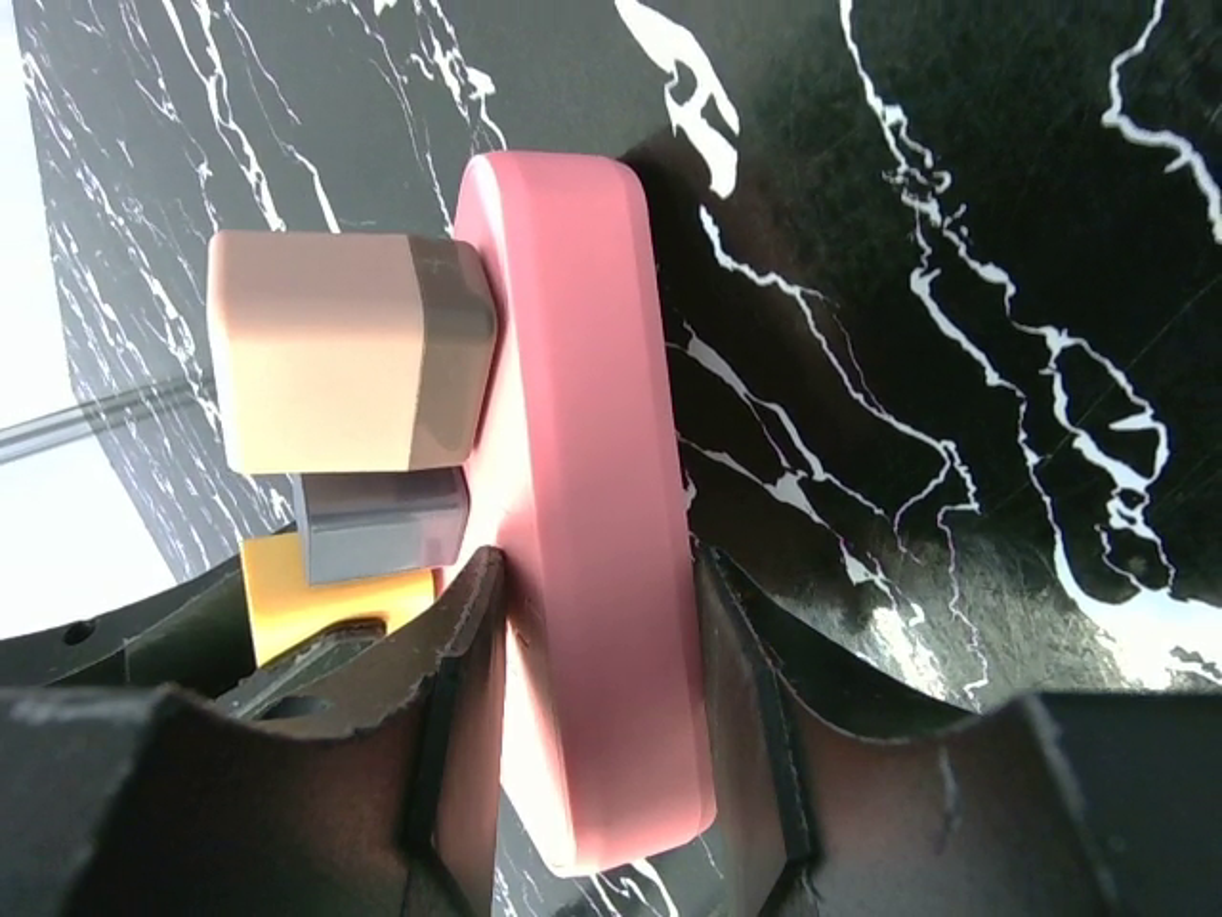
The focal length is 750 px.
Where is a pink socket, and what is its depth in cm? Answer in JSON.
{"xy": [575, 482], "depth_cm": 12.6}
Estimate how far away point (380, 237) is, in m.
0.126
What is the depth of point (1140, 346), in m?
0.101
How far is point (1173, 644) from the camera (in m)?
0.113
